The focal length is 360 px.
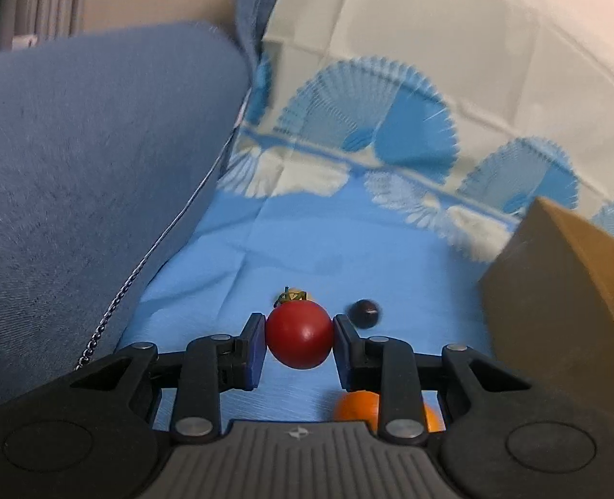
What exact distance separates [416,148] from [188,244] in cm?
36.1

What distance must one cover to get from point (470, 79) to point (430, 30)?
0.312ft

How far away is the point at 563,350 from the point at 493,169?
0.361 meters

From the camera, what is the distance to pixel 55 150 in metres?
0.130

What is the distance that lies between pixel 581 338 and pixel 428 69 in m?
0.412

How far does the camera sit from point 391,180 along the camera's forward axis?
0.527 metres

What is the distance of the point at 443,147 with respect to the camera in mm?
501

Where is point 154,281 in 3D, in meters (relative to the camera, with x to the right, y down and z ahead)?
(-0.129, 0.028, 0.285)

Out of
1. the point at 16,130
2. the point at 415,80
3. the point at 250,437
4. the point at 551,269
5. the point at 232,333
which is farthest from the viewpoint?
the point at 415,80

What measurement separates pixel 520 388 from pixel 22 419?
11.3 cm

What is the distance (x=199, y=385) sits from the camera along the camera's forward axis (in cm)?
7.6

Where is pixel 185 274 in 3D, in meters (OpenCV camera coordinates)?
(-0.104, 0.021, 0.295)

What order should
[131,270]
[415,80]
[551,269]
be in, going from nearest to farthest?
1. [131,270]
2. [551,269]
3. [415,80]

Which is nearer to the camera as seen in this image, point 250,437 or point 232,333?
point 250,437

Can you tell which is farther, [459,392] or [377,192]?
[377,192]

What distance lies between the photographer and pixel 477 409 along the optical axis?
6.4cm

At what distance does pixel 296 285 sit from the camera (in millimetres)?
317

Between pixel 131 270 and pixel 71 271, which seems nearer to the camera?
pixel 71 271

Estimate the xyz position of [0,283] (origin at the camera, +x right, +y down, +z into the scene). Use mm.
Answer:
(-112, 14, 95)

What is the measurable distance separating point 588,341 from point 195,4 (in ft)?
2.655

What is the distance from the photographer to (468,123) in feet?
1.590

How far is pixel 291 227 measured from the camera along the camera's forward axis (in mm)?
378

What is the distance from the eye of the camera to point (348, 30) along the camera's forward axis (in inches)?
16.89
